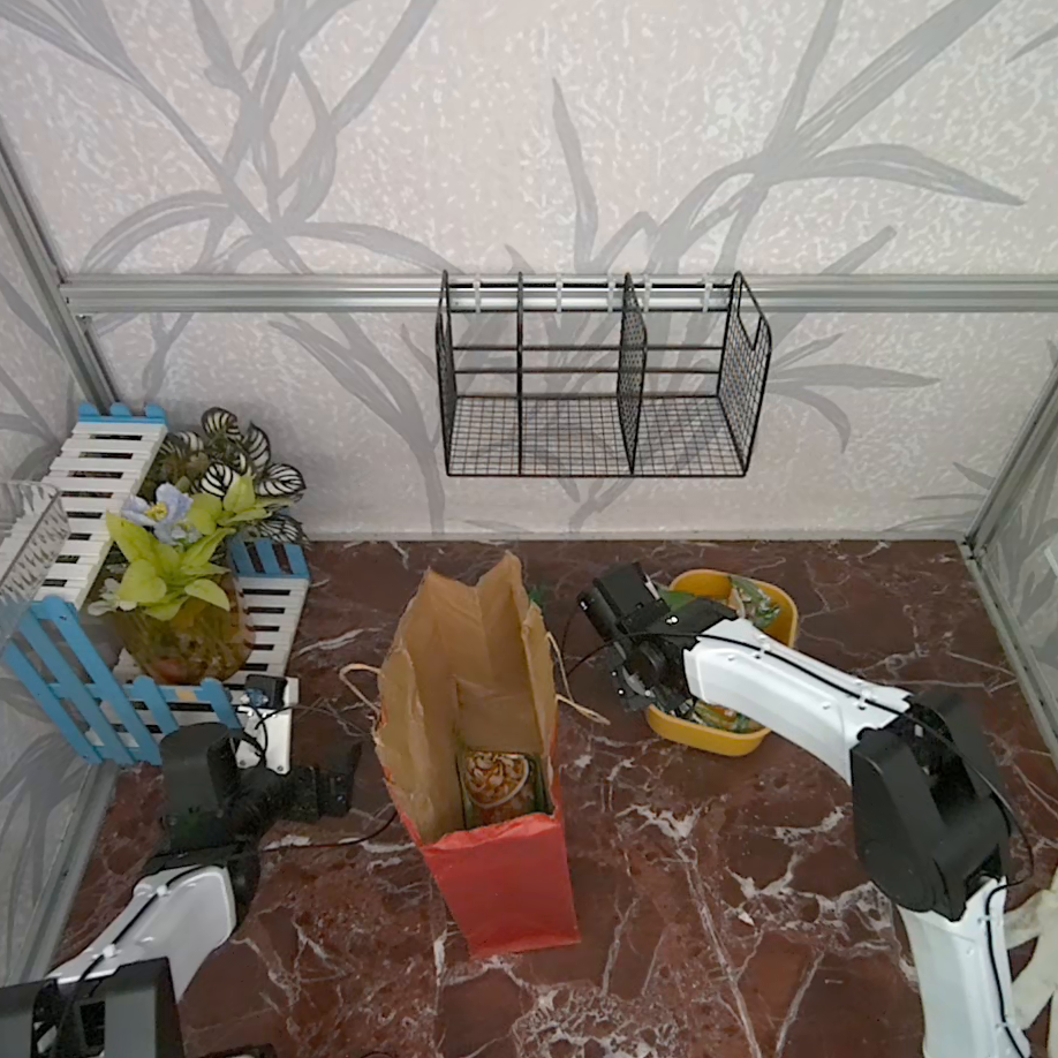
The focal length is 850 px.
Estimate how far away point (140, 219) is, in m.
0.920
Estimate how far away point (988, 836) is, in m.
0.563
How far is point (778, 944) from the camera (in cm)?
87.3
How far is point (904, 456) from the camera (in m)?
1.183
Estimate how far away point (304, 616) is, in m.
1.150
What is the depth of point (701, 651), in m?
0.681
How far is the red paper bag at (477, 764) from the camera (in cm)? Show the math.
Edge pixels: (459, 574), (495, 953)
True size ≈ 37.5 cm
Size in pixels = √((495 - 459)² + (953 - 574)²) = 381 px
Depth = focal length · true size / size in pixels = 850 · 37.5 / 381 = 83.7 cm
